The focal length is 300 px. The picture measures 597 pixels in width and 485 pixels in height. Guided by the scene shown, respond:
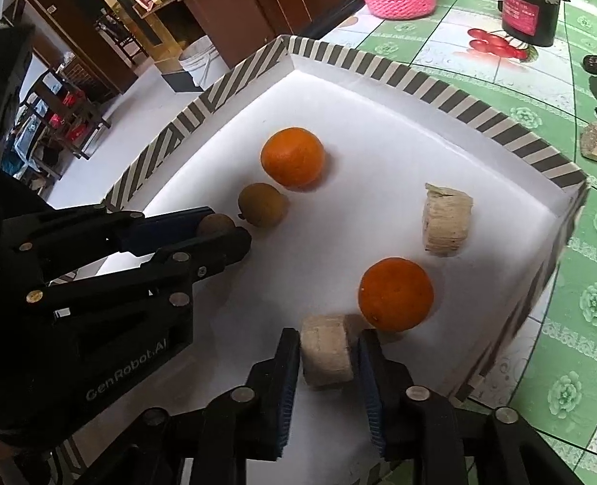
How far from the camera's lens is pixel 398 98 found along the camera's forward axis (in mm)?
160

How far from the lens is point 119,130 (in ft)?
7.199

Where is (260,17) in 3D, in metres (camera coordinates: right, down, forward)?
(-0.189, -0.968, 1.014)

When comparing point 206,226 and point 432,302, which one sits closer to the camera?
point 432,302

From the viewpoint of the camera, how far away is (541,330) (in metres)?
0.101

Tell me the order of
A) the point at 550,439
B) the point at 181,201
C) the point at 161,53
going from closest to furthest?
the point at 550,439 < the point at 181,201 < the point at 161,53

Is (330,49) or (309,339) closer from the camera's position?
(309,339)

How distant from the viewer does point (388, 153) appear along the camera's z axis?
0.530 ft

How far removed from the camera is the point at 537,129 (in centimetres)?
13.8

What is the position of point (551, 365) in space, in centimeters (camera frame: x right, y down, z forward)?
(11.5, 5.5, 9.2)

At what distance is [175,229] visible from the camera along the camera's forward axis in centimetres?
15.0

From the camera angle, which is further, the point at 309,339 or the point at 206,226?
the point at 206,226

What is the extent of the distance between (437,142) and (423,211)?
49 mm

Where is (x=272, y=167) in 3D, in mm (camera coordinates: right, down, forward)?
(-14, -40, 154)

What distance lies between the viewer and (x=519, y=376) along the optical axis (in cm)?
9.7

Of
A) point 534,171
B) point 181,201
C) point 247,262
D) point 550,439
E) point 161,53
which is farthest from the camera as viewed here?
point 161,53

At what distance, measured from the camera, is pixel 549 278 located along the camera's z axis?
0.264 feet

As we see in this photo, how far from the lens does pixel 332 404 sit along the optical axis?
120 mm

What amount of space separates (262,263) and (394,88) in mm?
128

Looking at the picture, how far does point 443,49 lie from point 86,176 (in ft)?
9.244

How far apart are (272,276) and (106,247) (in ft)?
0.293

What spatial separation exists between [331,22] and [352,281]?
28.5 centimetres

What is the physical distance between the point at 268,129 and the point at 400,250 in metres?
0.126
